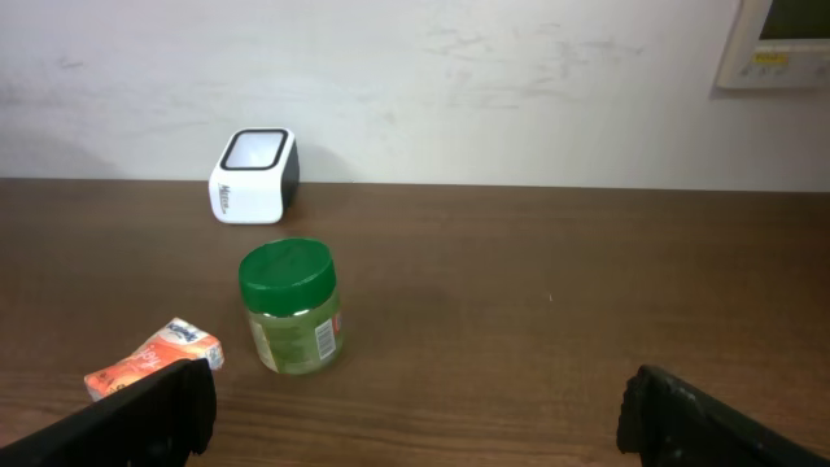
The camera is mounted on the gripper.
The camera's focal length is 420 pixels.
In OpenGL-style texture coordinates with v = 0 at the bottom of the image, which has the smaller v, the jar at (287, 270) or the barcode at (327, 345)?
the barcode

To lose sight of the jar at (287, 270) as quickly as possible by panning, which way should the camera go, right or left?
right

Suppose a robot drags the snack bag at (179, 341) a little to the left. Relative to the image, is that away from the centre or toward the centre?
away from the centre

